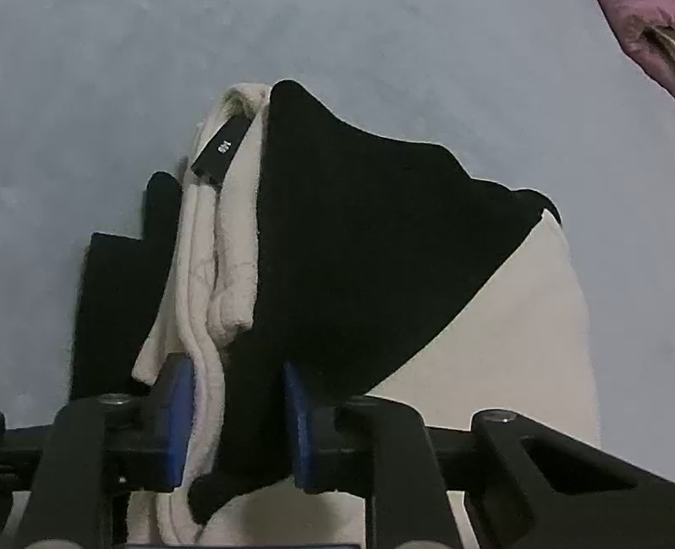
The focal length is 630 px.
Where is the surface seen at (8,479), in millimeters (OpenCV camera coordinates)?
(-47, 32, 81)

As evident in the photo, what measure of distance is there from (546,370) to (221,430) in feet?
0.376

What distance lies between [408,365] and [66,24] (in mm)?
194

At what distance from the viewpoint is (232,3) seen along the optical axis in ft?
1.010

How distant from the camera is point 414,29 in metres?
0.417

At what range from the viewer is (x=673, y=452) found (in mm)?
367

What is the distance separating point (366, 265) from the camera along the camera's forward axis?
7.18 inches

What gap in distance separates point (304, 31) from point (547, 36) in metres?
0.372

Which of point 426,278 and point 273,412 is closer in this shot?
point 273,412

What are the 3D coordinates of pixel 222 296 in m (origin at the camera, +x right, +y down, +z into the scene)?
(-0.029, 0.006, 0.159)

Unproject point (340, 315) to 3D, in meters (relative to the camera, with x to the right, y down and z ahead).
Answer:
(0.001, 0.011, 0.171)

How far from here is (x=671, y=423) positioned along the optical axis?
1.250ft

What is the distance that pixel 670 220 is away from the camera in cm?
55.7

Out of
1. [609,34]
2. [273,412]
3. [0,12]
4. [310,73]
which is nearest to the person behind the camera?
[273,412]

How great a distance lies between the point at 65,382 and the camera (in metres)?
0.170

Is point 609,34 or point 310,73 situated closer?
point 310,73

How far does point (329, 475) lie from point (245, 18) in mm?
273

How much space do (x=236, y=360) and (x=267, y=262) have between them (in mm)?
29

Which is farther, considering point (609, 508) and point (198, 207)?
point (198, 207)

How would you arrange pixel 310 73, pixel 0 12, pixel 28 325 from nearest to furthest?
pixel 28 325, pixel 0 12, pixel 310 73

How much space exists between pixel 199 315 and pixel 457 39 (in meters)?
0.372

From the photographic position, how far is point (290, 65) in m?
0.310

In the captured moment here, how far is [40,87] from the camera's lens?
0.691ft
